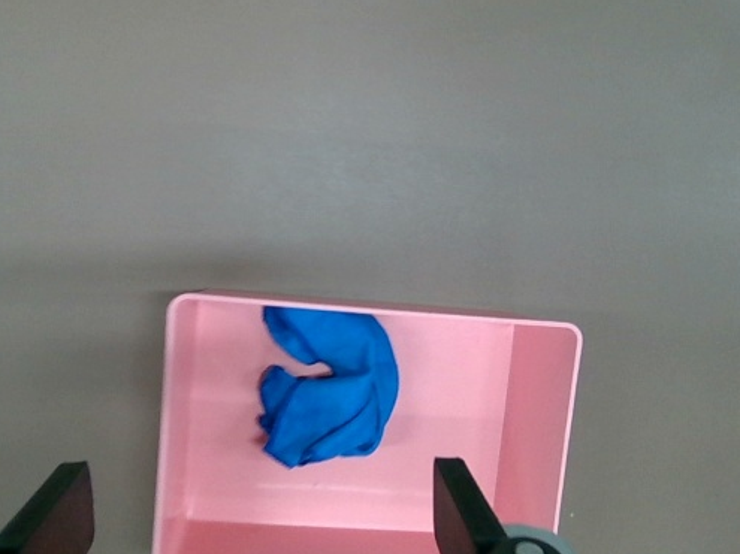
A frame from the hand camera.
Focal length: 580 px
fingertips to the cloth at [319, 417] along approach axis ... 13.1 in.
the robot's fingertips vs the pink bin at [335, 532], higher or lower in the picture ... Higher.
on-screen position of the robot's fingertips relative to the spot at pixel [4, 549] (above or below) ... Above.
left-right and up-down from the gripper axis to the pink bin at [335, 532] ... Right 1.9 in, then down 9.7 in.
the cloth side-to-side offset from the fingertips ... Right 1.2 in.
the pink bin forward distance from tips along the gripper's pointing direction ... 14.3 in.
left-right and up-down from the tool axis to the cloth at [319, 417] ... Right 1.2 in, then down 4.7 in.
